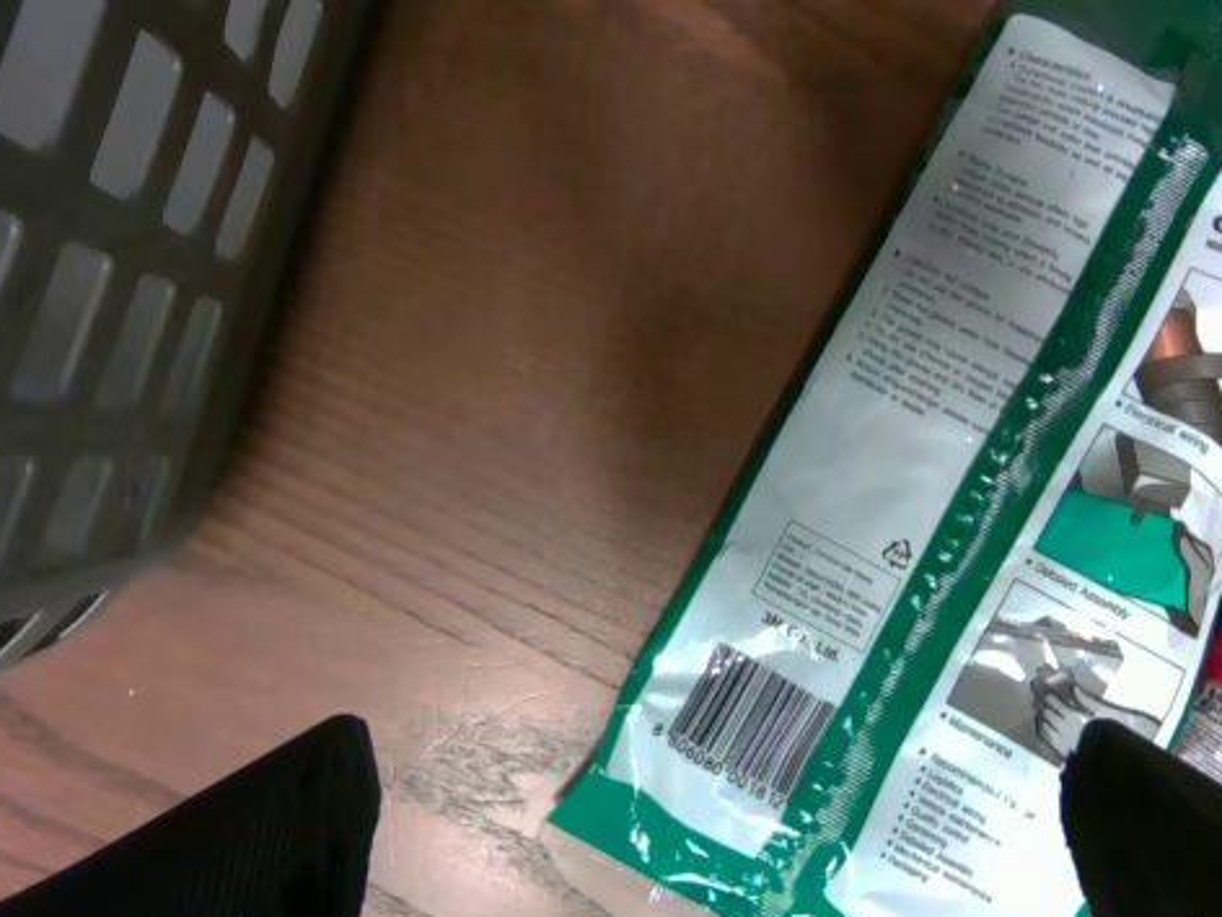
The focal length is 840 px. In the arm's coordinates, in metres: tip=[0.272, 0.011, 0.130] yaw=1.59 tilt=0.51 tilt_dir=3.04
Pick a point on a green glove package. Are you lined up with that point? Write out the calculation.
Green glove package: pixel (1189, 182)
Going straight down, the gripper lands at: (671, 624)
Error right in the image ≈ 0.136 m
Error up in the image ≈ 0.119 m
Image right, in the arm's axes = (cos(yaw), sin(yaw)) = (cos(1.59), sin(1.59)) = (-0.019, 1.000)
Image up, in the arm's axes = (-sin(yaw), cos(yaw)) = (-1.000, -0.019)
Move = error right × image right + error up × image up = 0.136 × (-0.019, 1.000) + 0.119 × (-1.000, -0.019) = (-0.122, 0.134) m
New position = tip + move = (0.272, 0.011) + (-0.122, 0.134) = (0.150, 0.145) m
Distance to move = √((-0.122)² + 0.134²) = 0.181 m
Lined up (within 0.02 m)? 0.181 ≥ 0.02, so no
